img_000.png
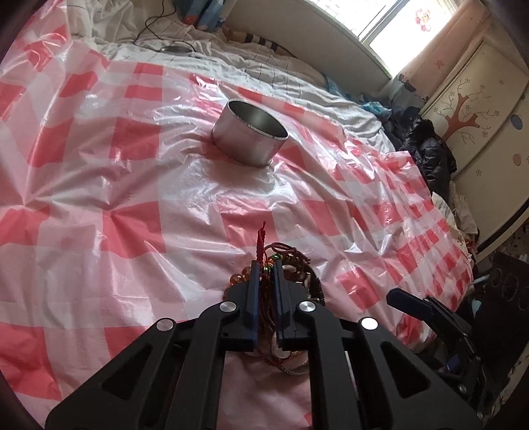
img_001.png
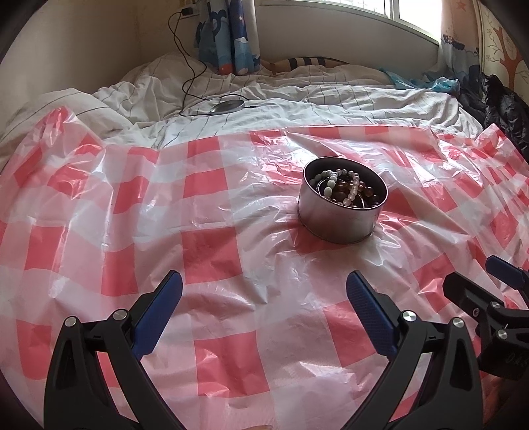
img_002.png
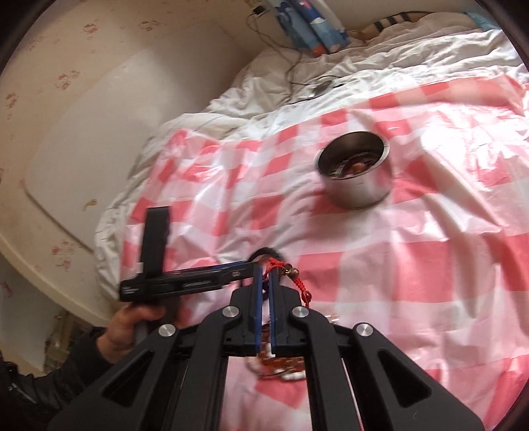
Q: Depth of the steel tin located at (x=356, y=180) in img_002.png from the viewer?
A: 19.7 cm
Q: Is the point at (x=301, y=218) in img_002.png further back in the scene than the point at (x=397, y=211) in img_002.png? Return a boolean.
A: true
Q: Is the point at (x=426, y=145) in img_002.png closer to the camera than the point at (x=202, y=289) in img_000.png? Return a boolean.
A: false
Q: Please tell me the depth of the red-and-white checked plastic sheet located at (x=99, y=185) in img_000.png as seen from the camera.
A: 14.2 cm
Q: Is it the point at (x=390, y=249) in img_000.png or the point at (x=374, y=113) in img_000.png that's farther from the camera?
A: the point at (x=374, y=113) in img_000.png
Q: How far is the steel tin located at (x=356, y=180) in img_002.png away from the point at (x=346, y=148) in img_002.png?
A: 8.7 cm
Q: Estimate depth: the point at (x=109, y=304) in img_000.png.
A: 9.0 cm
